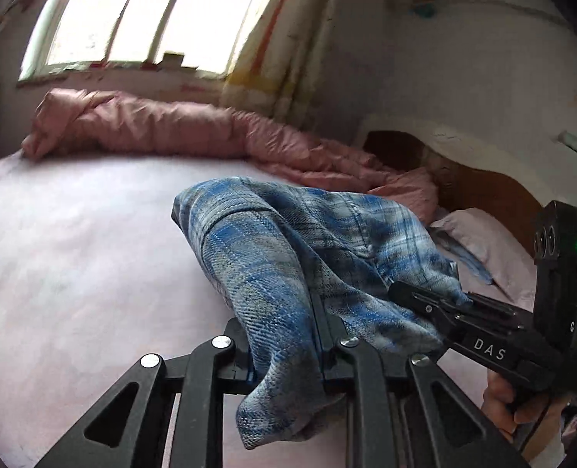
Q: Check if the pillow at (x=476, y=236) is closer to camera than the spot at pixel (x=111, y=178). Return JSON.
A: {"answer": false}
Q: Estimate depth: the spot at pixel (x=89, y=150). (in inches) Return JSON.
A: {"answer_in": 22.5}
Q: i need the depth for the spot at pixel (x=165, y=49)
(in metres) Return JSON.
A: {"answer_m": 0.862}
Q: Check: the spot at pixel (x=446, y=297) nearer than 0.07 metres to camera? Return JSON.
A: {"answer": false}
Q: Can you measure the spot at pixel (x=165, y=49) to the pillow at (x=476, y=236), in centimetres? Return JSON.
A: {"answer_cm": 167.0}
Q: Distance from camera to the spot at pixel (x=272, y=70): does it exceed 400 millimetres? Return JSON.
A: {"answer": true}
